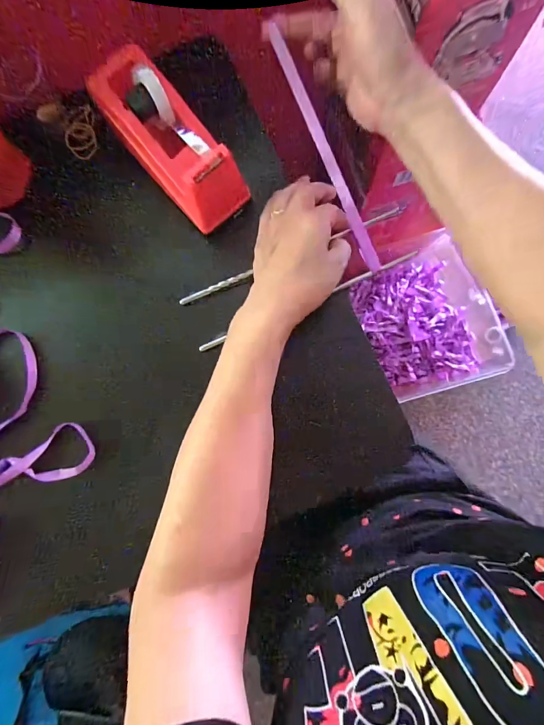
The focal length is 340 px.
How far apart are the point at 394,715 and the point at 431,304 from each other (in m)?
0.703

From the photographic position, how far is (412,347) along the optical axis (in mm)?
725

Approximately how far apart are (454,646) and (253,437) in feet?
0.587

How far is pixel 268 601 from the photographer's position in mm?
347

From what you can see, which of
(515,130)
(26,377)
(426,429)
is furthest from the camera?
(515,130)

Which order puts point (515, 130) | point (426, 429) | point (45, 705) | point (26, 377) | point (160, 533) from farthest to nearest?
point (515, 130)
point (426, 429)
point (45, 705)
point (26, 377)
point (160, 533)

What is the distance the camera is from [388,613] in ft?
0.812

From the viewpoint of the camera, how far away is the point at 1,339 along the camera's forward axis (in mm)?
335

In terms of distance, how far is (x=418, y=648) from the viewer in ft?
0.726

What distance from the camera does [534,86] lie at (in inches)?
50.84

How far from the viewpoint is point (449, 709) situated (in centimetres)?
19.0

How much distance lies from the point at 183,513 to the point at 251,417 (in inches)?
3.31

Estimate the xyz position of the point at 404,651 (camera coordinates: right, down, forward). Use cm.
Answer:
(8.7, 18.9, 22.4)

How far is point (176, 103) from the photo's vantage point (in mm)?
292

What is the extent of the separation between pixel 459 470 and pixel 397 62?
1070 mm

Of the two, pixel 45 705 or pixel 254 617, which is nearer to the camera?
pixel 254 617

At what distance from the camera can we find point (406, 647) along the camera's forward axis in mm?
226

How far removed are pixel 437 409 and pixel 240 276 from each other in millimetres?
927

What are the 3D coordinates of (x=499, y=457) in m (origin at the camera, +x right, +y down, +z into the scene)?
(0.674, 0.283, 1.015)

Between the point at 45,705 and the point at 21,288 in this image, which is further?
the point at 45,705

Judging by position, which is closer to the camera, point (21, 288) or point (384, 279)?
point (21, 288)

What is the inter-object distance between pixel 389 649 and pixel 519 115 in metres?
1.791

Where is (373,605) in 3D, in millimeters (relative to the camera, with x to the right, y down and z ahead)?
(76, 183, 257)
